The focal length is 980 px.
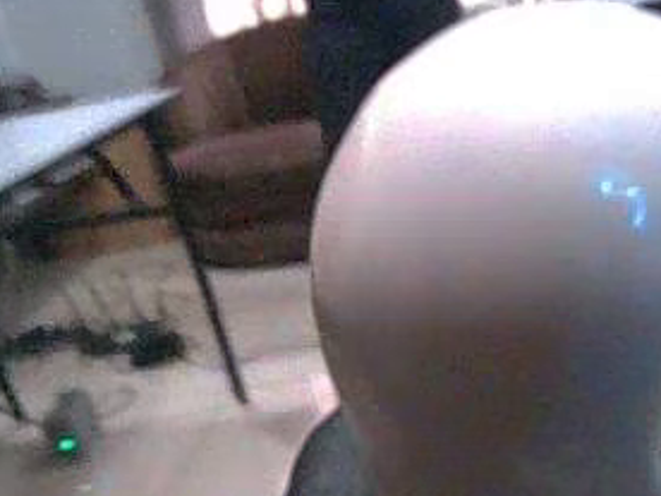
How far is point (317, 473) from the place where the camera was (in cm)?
7.1

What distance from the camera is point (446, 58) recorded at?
6.7 cm

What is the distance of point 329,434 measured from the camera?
0.07 meters

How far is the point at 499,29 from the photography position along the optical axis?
0.220 ft
